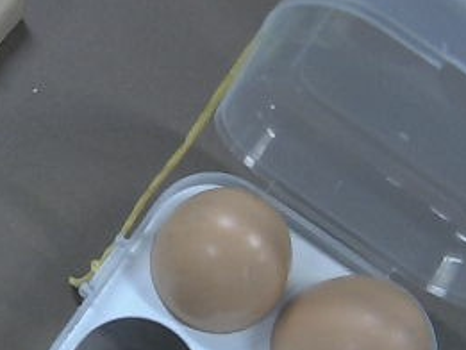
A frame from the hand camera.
Jaw opening for the egg seen at column 222, row 249? Measure in mm. No need to be exact. Leave out the unit. 42
Give me the range from the camera to the egg seen at column 222, row 249. Measure in mm. No need to be exact. Leave out the unit. 240
